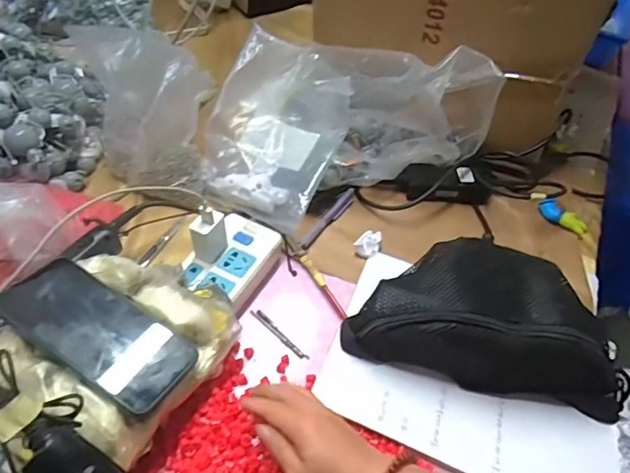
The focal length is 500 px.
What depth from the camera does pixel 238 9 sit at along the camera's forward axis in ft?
3.875

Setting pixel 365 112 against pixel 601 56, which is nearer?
pixel 365 112

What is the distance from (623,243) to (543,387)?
141.9 cm

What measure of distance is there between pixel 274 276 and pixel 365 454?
272 mm

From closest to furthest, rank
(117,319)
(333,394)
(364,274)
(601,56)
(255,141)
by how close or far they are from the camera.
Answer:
1. (117,319)
2. (333,394)
3. (364,274)
4. (255,141)
5. (601,56)

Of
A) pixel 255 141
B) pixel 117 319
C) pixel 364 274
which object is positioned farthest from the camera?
pixel 255 141

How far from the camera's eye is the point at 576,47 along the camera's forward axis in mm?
661

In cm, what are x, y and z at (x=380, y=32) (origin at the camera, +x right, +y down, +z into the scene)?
(9.9, -30.7, 75.2)

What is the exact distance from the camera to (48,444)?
0.317 meters

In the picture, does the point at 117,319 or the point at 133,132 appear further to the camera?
the point at 133,132

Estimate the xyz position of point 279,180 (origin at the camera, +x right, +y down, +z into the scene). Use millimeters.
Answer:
(-47, -75, 664)

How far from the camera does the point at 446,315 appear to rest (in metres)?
0.480

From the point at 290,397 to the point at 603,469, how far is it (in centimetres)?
31.2

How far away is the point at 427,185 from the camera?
0.703 meters

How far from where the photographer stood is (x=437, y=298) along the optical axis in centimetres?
50.5

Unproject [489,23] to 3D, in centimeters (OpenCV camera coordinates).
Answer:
(23.6, -28.9, 67.7)

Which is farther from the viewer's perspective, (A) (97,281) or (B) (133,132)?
(B) (133,132)

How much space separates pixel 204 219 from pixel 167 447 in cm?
22.6

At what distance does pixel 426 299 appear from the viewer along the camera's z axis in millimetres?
506

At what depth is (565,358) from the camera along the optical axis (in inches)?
19.25

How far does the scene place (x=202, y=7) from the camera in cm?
116.7

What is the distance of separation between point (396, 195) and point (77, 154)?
0.456 m

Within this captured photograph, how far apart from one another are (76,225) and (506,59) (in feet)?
1.955
